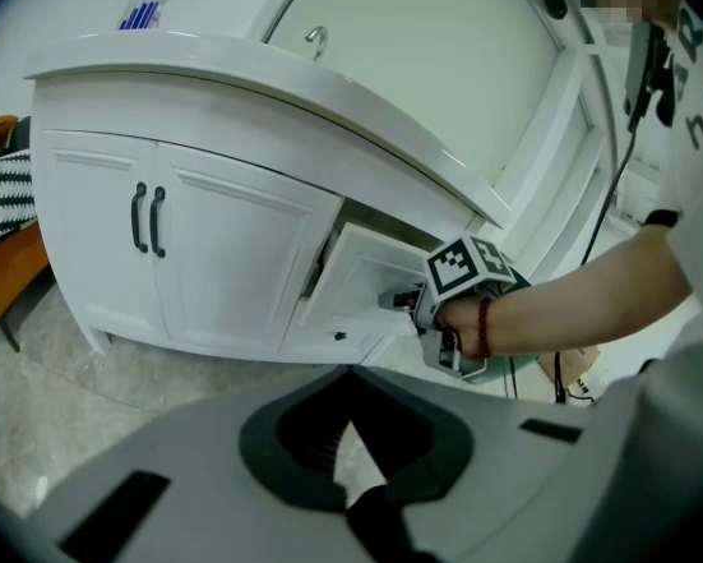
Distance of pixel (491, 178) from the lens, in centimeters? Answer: 107.5
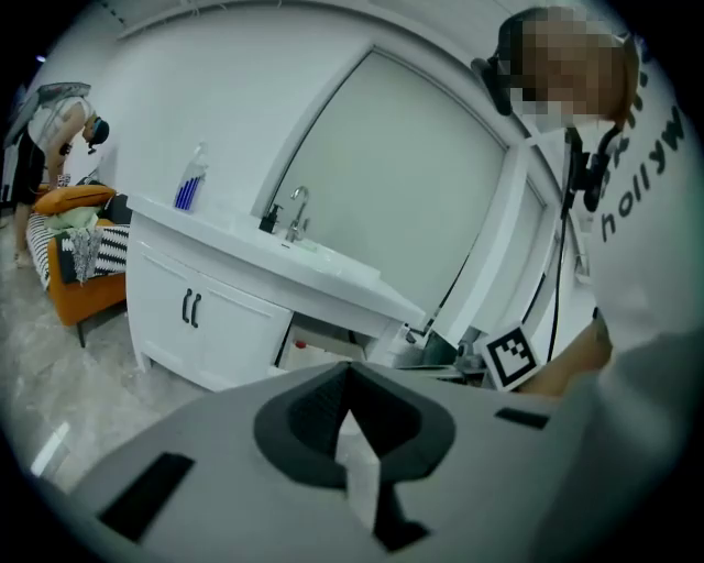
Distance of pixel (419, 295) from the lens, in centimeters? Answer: 130.2
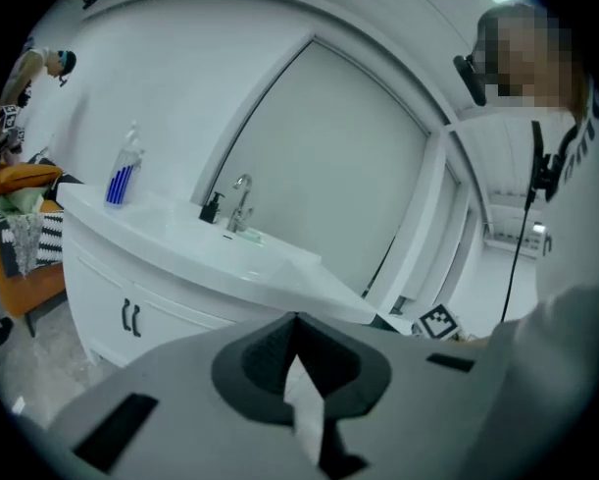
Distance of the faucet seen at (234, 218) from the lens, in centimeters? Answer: 63.3
